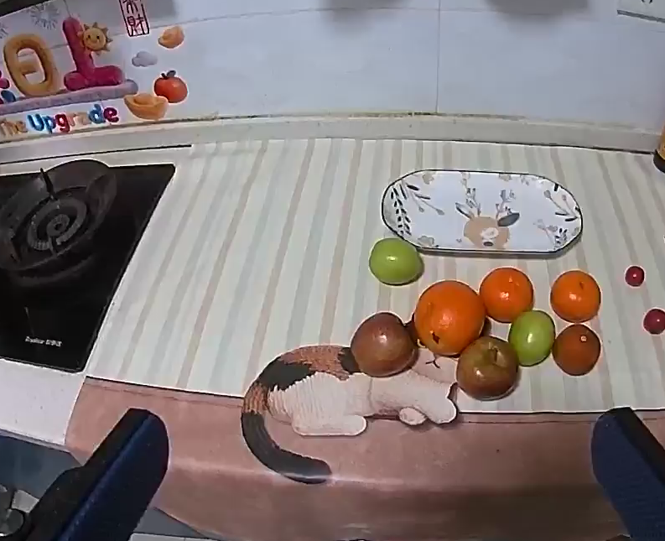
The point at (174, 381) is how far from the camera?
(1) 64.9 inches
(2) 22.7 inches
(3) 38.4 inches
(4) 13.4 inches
(2)
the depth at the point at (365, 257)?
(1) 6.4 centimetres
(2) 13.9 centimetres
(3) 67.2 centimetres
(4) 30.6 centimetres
(3)
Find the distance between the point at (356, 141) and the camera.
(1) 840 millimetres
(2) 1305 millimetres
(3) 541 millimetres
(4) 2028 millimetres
(1)
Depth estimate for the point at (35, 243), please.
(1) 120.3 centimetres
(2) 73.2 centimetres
(2)
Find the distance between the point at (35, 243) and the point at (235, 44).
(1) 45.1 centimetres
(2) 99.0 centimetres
(1)
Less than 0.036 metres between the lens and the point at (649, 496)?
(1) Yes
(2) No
(2)
